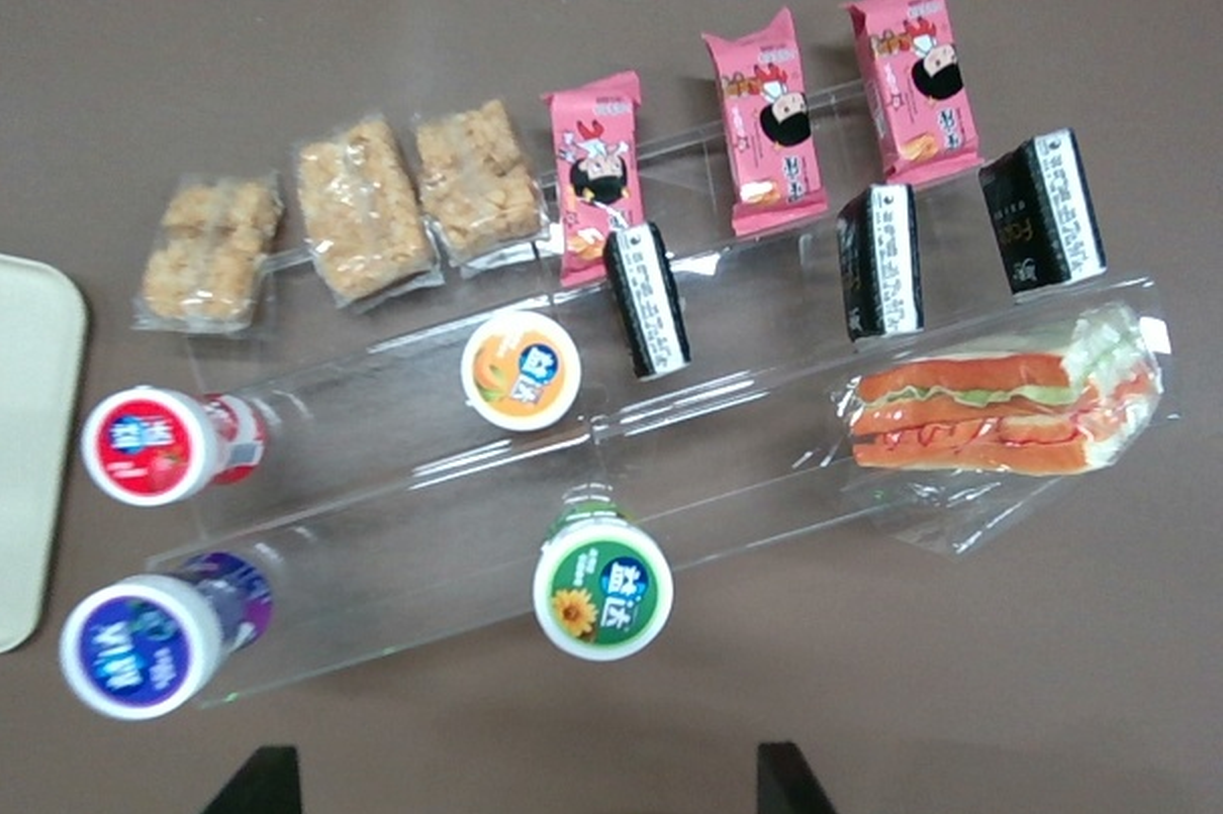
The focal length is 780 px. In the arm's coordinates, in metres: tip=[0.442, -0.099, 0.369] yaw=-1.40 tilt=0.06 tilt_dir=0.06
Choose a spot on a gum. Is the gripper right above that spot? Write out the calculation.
Gum: pixel (605, 584)
Where the gripper would land: (560, 593)
Error right in the picture ≈ 0.018 m
Error up in the picture ≈ 0.003 m
Picture right, in the arm's axes = (cos(yaw), sin(yaw)) = (cos(-1.40), sin(-1.40)) = (0.170, -0.985)
Picture up, in the arm's axes = (-sin(yaw), cos(yaw)) = (0.985, 0.170)
Move = error right × picture right + error up × picture up = 0.018 × (0.170, -0.985) + 0.003 × (0.985, 0.170) = (0.006, -0.017) m
New position = tip + move = (0.442, -0.099) + (0.006, -0.017) = (0.448, -0.116) m
Length of the move = √(0.006² + (-0.017)²) = 0.018 m
Lined up (within 0.02 m)? 0.018 < 0.02, so yes
